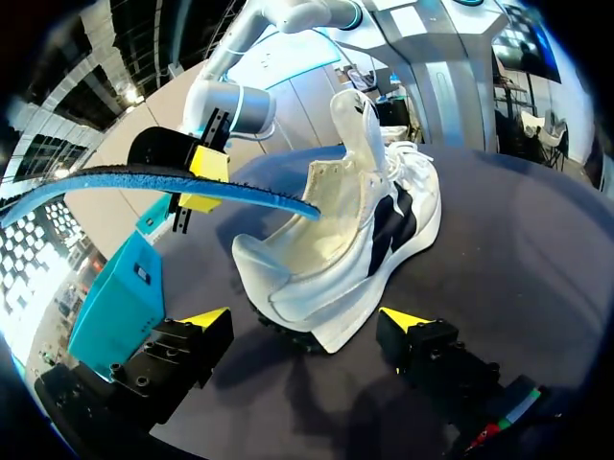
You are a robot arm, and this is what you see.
Prompt: I'd like to know the distance between the shoe near (355,241) and pixel (365,191).
Response: 3.7 centimetres

Prompt: Measure how much further back pixel (157,219) is relative to pixel (447,271).
Response: 115.5 centimetres

Prompt: Which of the two, pixel (265,74) or the shoe near (355,241), is further from the camera?
Response: pixel (265,74)

Prompt: Is pixel (365,191) more than 8 centimetres from where the picture was taken?
Response: yes

Prompt: What's the distance to pixel (458,209) from the camera position?
Response: 21.4 centimetres

Prompt: How far are pixel (263,159) and pixel (157,219) from each other?
Response: 112.2 centimetres

Prompt: Of pixel (263,159) and pixel (261,302), which sits deeper in the scene?
Response: pixel (263,159)

Prompt: For the log: distance between pixel (447,271) and pixel (458,209)?
Response: 10.4 centimetres

